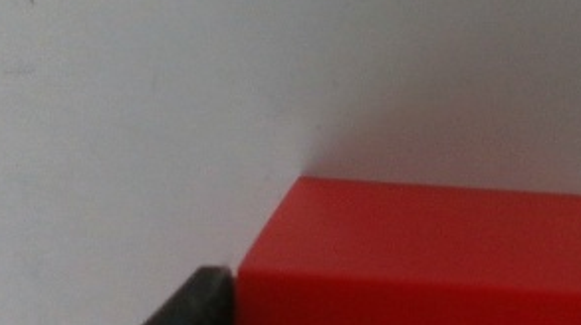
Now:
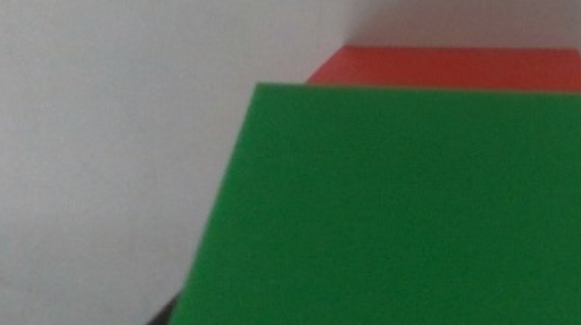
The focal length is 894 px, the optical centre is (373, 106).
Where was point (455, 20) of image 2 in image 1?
[441, 153]
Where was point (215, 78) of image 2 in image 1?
[134, 210]
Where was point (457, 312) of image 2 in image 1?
moved
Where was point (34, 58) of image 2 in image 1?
out of view
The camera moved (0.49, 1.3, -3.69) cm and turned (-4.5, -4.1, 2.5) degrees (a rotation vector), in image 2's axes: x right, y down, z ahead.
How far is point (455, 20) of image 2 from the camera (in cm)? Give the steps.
Same point in image 1: (441, 153)
Lens distortion: small
Without the rotation = (441, 153) rotated by (4.5, 4.1, -2.5) degrees = (506, 78)
Disparity in y = 78 - 20 = 58 px
Pixels from centre = 78 - 106 = -28 px
Depth = (focal length · move down - pixels from centre · move ahead) / disparity = (894 · 1.3 - (-28) · (-3.69)) / 58 = (1162.2 - 103.32) / 58 = 1058.88 / 58 = 18.3 cm
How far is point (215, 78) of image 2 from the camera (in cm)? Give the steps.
Same point in image 1: (134, 210)
Lens distortion: small
Without the rotation = (134, 210) rotated by (4.5, 4.1, -2.5) degrees = (206, 147)
Disparity in y = 147 - 78 = 69 px
Pixels from centre = 147 - 106 = 41 px
Depth = (focal length · move down - pixels from centre · move ahead) / disparity = (894 · 1.3 - 41 · (-3.69)) / 69 = (1162.2 - (-151.29)) / 69 = 1313.49 / 69 = 19.0 cm
